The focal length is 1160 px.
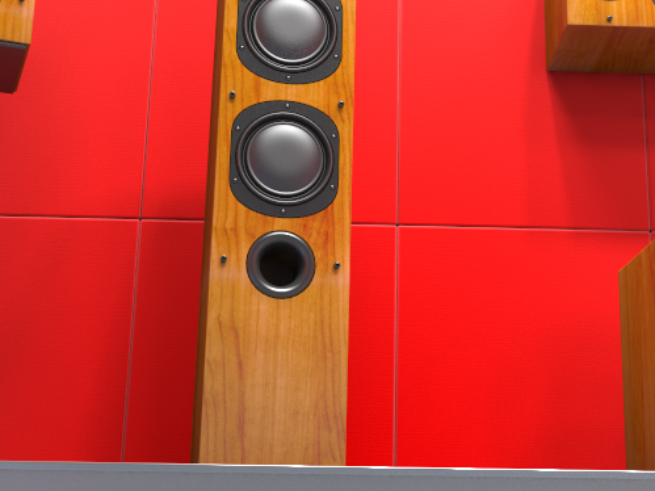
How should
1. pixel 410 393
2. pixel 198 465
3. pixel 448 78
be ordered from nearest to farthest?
pixel 198 465, pixel 410 393, pixel 448 78

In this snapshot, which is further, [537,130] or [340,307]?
[537,130]

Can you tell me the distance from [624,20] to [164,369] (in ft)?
3.53

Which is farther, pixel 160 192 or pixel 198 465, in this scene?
pixel 160 192

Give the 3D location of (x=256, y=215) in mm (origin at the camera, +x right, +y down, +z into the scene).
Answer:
(-103, -43, 1702)

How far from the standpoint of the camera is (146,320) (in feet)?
7.33

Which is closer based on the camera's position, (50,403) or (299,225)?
(299,225)

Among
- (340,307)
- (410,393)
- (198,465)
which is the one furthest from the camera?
(410,393)

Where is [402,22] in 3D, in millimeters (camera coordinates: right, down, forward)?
(154, -457, 2369)

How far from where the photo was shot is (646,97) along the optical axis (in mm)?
2329

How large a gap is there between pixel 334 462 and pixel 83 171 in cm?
93

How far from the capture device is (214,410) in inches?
64.2

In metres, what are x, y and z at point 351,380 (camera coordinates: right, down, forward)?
(0.05, 0.25, 2.20)

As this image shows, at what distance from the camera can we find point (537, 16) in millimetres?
2371

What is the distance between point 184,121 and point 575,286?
2.74ft

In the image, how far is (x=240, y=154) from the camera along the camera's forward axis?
172 centimetres

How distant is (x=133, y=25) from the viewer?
93.4 inches

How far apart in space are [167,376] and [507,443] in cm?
65

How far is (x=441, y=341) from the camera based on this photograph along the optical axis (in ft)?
7.28

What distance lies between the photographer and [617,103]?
2.33 m

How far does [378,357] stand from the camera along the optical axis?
221 cm

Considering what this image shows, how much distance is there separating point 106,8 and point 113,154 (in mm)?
313

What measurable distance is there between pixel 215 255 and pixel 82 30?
89 centimetres
